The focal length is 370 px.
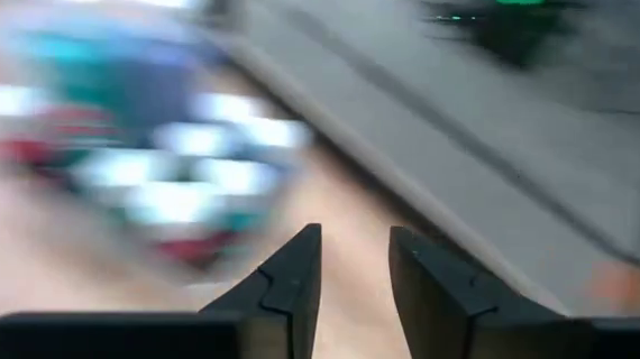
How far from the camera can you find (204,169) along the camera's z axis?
0.217 metres

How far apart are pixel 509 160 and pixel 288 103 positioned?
4.725 ft

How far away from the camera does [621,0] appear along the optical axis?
1.770 m

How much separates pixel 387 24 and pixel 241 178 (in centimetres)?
214.4

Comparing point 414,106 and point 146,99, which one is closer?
point 146,99

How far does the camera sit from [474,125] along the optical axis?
65.89 inches

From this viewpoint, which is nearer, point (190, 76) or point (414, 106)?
point (190, 76)

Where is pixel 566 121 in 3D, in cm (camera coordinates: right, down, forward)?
(133.8, -31.4, 195.4)

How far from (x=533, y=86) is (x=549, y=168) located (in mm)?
696

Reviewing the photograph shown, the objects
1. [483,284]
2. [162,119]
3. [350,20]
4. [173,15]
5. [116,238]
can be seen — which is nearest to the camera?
[483,284]

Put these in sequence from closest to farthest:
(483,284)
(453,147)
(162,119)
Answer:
1. (483,284)
2. (162,119)
3. (453,147)

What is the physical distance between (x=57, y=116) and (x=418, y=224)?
11.49 inches

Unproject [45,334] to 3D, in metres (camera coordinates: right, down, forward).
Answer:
(-0.027, 0.015, 0.036)

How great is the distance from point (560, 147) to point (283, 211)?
1.899 metres

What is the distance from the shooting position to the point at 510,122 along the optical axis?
1789mm

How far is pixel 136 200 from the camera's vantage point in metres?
0.200

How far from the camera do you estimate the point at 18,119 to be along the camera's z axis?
215 millimetres

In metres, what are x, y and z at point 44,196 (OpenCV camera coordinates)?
(-0.209, 0.013, 0.275)

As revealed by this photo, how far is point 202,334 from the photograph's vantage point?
0.035m

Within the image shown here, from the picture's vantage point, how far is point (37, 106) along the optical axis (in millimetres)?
215

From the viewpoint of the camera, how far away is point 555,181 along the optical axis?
1.563m

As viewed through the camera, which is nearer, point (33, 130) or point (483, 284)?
point (483, 284)

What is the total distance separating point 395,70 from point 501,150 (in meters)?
0.623
